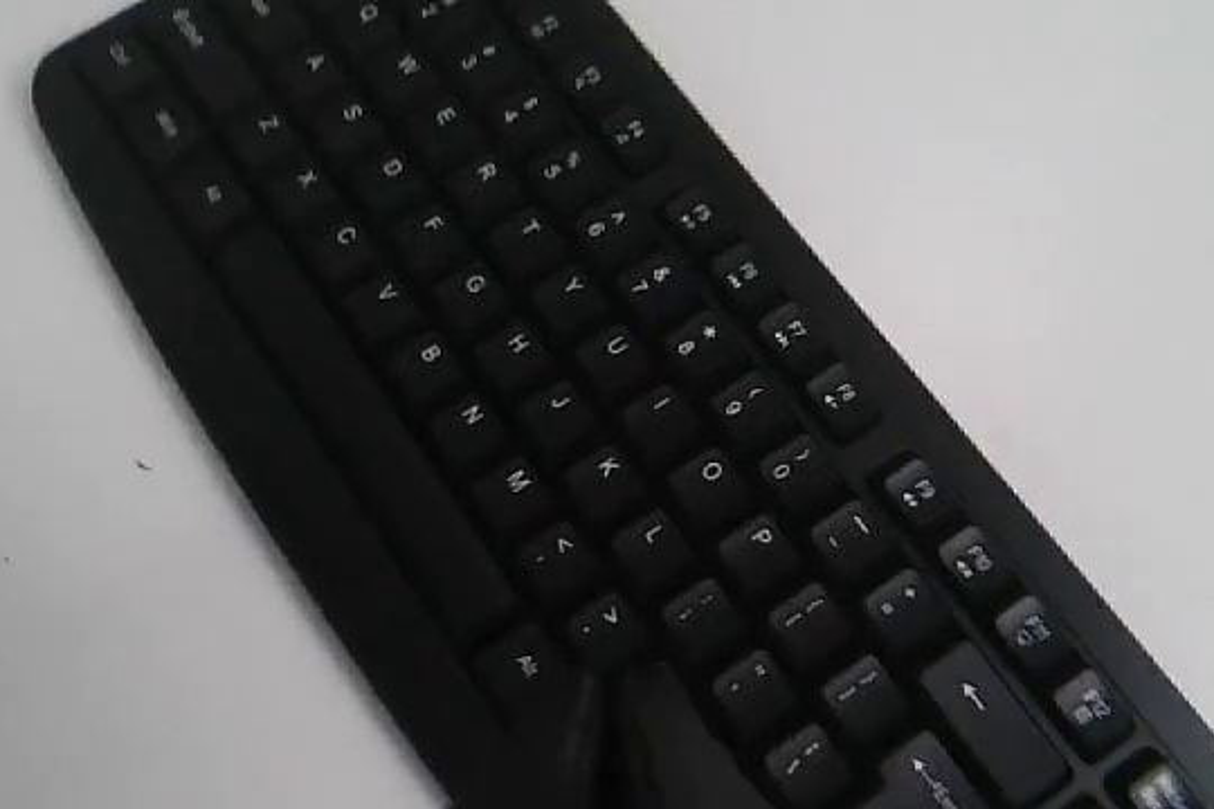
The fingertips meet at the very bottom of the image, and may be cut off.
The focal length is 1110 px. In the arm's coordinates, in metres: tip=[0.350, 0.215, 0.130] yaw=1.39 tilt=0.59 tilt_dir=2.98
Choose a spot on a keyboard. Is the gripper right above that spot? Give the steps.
Keyboard: pixel (551, 383)
Where the gripper would land: (592, 777)
Offset right in the picture ≈ -0.011 m
Offset up in the picture ≈ 0.092 m
Picture right, in the arm's axes = (cos(yaw), sin(yaw)) = (cos(1.39), sin(1.39)) = (0.180, 0.984)
Picture up, in the arm's axes = (-sin(yaw), cos(yaw)) = (-0.984, 0.180)
Move = offset right × picture right + offset up × picture up = -0.011 × (0.180, 0.984) + 0.092 × (-0.984, 0.180) = (-0.093, 0.006) m
New position = tip + move = (0.350, 0.215) + (-0.093, 0.006) = (0.257, 0.221) m
Length of the move = √((-0.093)² + 0.006²) = 0.093 m
Lined up (within 0.02 m)? 0.093 ≥ 0.02, so no
